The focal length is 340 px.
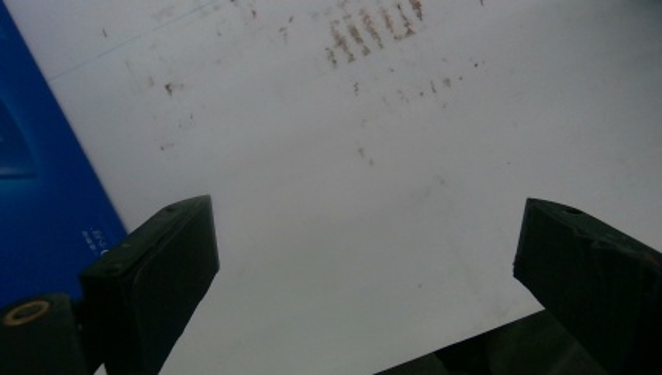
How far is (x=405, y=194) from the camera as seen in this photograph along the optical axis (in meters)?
0.25

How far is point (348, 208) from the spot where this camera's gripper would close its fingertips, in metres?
0.14

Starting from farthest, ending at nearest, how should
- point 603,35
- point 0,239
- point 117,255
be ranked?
1. point 603,35
2. point 0,239
3. point 117,255

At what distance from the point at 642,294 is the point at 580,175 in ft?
0.72

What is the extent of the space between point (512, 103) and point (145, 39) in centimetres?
26.2

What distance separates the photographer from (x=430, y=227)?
0.25 meters

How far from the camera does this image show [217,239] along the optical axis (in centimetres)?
25.3

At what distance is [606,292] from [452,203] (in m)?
0.19

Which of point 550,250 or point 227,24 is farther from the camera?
point 227,24

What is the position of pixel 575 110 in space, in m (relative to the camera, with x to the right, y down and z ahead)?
(0.172, -0.055, 0.236)

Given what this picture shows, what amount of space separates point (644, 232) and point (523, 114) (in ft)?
0.41

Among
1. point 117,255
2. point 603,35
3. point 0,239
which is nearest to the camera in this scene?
point 117,255

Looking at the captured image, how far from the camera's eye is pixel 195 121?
242mm

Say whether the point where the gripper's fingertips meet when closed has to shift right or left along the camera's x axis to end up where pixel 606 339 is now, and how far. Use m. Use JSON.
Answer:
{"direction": "right", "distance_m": 0.043}

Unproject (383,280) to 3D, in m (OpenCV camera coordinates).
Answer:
(0.039, 0.069, 0.255)

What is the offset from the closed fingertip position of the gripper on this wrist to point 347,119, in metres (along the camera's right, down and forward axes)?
(0.002, -0.056, 0.127)

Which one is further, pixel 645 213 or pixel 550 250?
pixel 645 213

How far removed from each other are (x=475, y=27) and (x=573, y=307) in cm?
21.4

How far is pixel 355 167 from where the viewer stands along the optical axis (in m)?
0.24

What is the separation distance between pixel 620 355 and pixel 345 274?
20.0 cm

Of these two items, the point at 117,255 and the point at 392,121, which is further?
the point at 392,121

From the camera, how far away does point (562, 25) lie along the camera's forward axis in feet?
0.75

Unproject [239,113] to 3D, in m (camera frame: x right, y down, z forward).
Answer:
(-0.065, -0.053, 0.241)

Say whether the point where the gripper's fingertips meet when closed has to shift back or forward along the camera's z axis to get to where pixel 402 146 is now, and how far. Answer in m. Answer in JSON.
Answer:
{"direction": "forward", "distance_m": 0.128}

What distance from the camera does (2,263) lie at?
0.16 metres

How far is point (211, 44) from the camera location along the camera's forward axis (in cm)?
23.6

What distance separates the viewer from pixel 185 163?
0.25 metres
